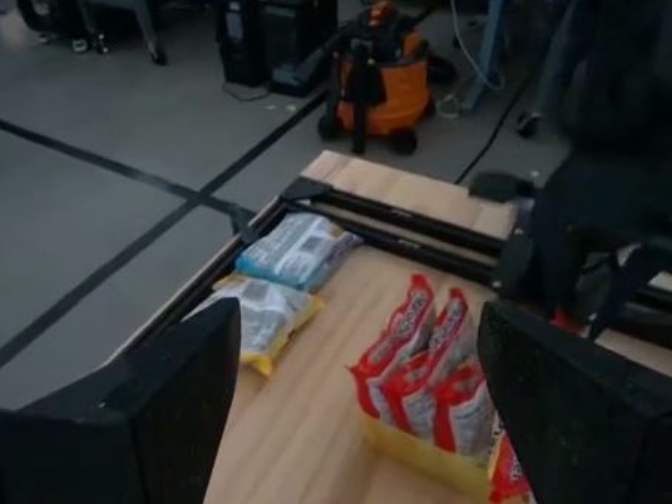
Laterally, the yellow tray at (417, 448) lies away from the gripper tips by 6.9 centimetres to the right.
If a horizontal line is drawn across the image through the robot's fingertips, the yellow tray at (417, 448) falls below it.
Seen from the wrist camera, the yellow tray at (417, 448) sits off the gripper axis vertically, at 24.9 centimetres down.
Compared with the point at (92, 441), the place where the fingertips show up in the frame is higher.
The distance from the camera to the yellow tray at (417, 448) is 40.7 centimetres.
